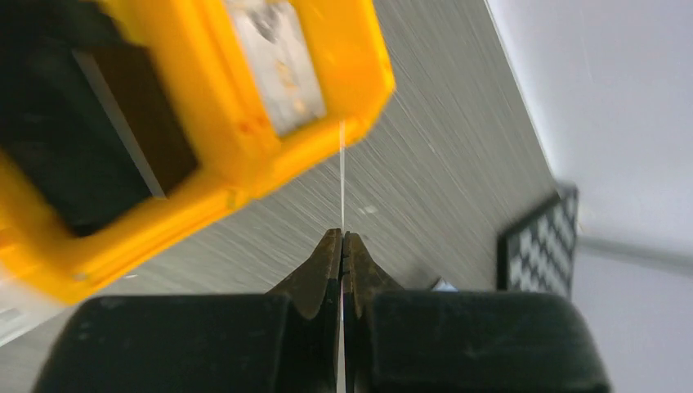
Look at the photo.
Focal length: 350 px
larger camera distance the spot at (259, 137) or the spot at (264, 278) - The spot at (264, 278)
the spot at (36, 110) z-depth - 18 centimetres
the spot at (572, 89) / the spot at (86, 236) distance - 62 centimetres
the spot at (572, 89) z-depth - 53 centimetres
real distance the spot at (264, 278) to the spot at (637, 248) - 86 centimetres
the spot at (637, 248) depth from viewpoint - 77 centimetres
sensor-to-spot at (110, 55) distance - 18 centimetres
